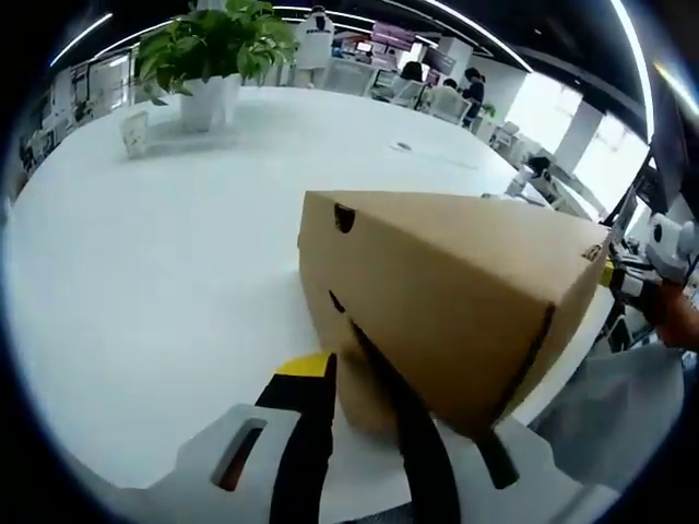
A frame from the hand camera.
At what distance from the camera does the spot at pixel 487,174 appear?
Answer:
61.3 cm
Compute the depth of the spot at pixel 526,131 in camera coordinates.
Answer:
353.7 cm
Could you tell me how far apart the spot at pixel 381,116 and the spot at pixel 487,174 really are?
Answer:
40.6 cm
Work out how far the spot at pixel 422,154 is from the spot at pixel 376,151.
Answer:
14.2 cm
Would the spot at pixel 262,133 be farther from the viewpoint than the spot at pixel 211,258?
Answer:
Yes
